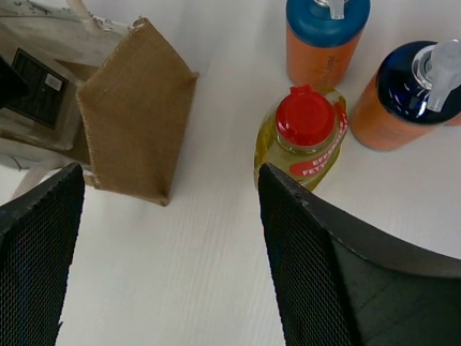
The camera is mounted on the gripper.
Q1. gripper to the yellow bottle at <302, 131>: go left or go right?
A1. Right.

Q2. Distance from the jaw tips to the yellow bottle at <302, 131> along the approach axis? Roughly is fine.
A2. Around 2 inches.

